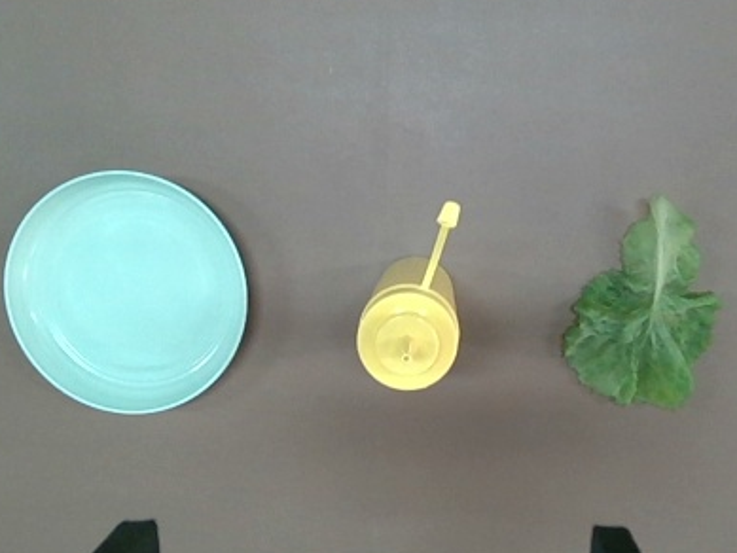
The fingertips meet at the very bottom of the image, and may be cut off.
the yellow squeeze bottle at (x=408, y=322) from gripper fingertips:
27.2 centimeters
